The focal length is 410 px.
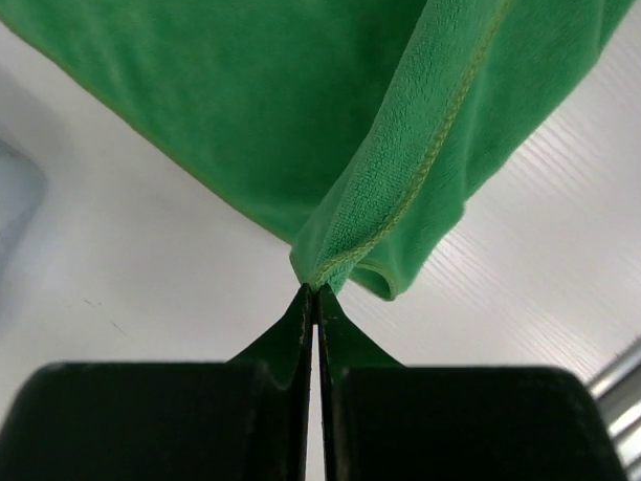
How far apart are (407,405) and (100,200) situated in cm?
28.1

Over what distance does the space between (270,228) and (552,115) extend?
19.2 centimetres

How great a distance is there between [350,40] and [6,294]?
0.949ft

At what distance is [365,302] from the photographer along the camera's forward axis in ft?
0.938

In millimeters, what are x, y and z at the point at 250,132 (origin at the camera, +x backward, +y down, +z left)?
(-247, -67, 42)

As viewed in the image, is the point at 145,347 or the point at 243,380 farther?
the point at 145,347

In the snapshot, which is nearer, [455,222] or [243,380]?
[243,380]

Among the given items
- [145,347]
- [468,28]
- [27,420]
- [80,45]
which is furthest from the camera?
[145,347]

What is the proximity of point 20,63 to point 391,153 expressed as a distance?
0.241 metres

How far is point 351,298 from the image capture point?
0.934ft

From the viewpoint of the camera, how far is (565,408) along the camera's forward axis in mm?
31

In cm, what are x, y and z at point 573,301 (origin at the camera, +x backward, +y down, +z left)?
(-28.7, 4.3, -18.1)

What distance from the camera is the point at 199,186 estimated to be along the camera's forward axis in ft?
0.861

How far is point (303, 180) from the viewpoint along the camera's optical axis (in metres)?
0.254

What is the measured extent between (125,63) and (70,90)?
0.039 meters

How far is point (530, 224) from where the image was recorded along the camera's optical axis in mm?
271

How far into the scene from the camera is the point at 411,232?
0.255m

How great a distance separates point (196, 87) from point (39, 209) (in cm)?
13.5

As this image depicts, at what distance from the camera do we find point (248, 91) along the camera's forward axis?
23.9 cm

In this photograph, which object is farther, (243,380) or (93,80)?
(93,80)

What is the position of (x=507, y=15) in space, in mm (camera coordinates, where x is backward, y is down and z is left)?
(-214, -121, -100)

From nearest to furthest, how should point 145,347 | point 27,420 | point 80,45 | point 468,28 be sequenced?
point 27,420 → point 468,28 → point 80,45 → point 145,347

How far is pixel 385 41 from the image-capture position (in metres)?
0.229
